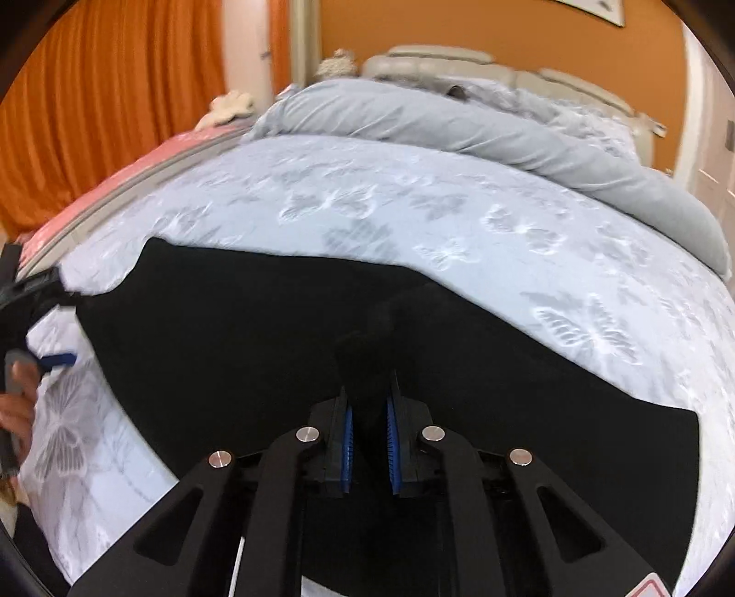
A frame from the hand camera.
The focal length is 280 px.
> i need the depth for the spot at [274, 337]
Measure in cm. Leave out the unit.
20.0
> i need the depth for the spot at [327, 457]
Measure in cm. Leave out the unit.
7.1
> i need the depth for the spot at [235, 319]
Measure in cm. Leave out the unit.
21.2
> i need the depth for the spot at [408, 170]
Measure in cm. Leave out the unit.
53.0
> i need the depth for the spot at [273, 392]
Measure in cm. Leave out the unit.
17.1
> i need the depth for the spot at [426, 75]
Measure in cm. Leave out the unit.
90.6
